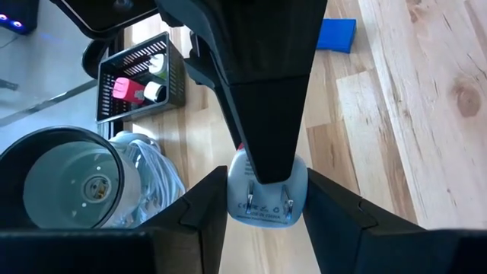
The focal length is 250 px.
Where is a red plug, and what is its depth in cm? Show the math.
Pixel: (127, 91)
Edge pixels: (126, 101), (132, 81)
Size in the image = √((132 - 126)² + (101 - 81)²) = 21 px
True size ≈ 3.3 cm
Depth = focal length · true size / size in the image = 250 · 3.3 / 21 = 39.3 cm
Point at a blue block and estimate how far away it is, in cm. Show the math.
Pixel: (337, 33)
Edge pixels: (334, 50), (339, 19)
Size in the image = √((339 - 334)² + (50 - 19)²) = 31 px
True size ≈ 3.4 cm
Depth = focal length · true size / size in the image = 250 · 3.4 / 31 = 27.4 cm
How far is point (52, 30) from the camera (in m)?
2.495
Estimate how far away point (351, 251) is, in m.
0.064
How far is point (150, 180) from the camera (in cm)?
34.9
